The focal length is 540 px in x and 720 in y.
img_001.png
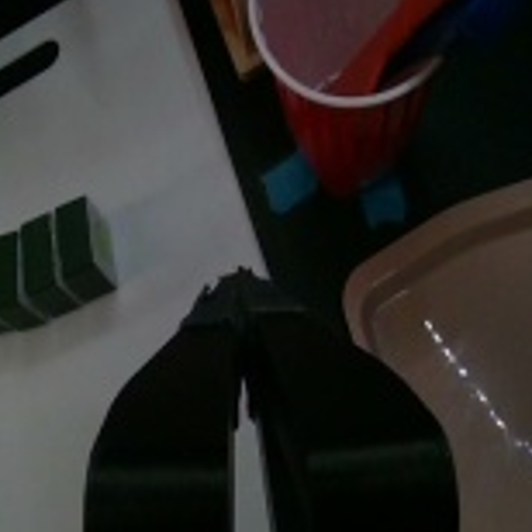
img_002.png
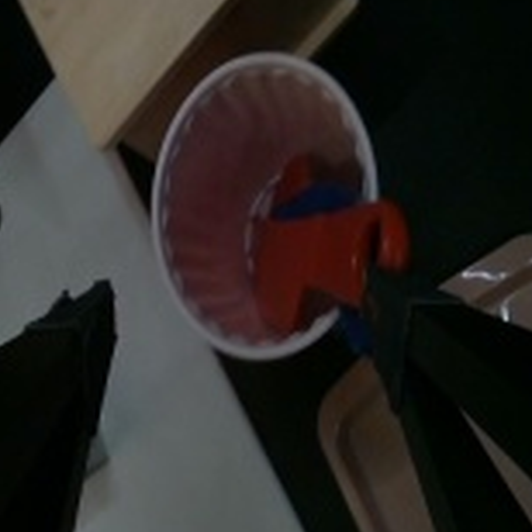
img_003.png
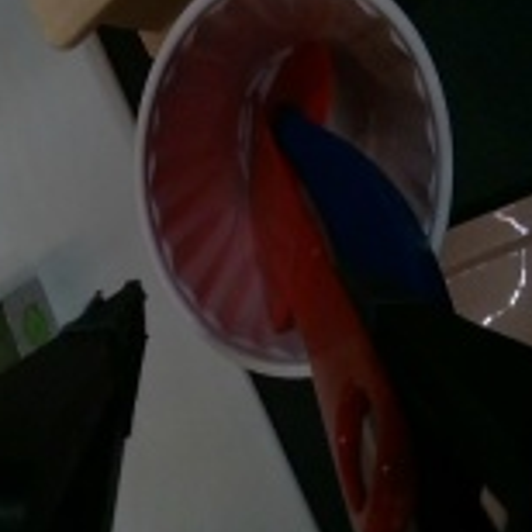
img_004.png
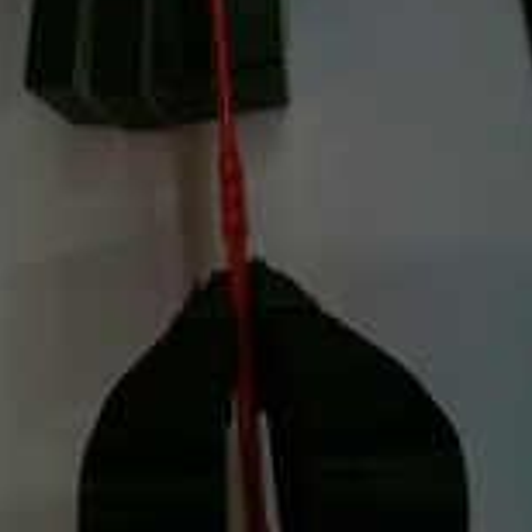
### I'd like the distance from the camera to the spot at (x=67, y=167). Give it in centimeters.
~22.6 centimetres

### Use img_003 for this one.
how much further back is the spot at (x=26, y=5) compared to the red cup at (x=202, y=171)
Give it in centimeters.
~6.3 centimetres

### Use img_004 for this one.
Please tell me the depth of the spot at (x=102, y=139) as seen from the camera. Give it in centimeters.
~22.6 centimetres

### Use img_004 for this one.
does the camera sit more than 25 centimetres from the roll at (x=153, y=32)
no

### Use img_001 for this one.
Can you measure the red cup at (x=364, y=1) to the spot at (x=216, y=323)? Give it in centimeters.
~25.5 centimetres

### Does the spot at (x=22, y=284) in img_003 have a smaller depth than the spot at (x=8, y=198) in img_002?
yes

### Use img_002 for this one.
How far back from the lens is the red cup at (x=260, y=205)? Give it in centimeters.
~33.8 centimetres

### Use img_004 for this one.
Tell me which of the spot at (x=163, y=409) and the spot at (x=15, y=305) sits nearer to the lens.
the spot at (x=163, y=409)

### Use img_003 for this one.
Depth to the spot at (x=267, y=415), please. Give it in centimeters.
~30.8 centimetres

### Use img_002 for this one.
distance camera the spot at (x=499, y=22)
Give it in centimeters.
~33.4 centimetres

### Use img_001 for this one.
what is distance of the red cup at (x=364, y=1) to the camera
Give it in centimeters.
~32.0 centimetres

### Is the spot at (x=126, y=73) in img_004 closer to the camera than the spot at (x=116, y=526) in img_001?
no

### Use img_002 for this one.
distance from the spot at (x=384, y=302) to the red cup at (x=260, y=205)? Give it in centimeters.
~21.0 centimetres

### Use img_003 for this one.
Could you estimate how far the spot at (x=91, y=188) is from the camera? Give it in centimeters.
~29.8 centimetres

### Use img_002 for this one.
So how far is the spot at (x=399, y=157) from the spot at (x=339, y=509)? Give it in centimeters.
~16.2 centimetres

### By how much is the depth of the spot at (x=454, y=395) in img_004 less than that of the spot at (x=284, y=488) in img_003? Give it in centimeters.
10.7 centimetres

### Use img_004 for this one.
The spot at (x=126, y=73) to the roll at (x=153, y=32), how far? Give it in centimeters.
~1.5 centimetres

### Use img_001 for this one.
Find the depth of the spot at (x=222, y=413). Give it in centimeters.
~8.1 centimetres

